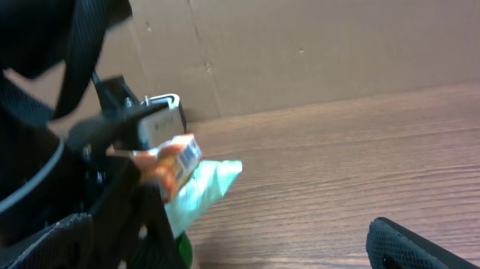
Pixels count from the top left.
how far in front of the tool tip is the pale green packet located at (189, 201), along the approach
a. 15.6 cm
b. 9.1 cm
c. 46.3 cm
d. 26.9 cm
b. 9.1 cm
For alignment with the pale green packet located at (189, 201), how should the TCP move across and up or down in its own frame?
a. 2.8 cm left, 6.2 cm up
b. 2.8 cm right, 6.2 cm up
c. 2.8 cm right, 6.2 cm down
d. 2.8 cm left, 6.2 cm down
d. 2.8 cm left, 6.2 cm down
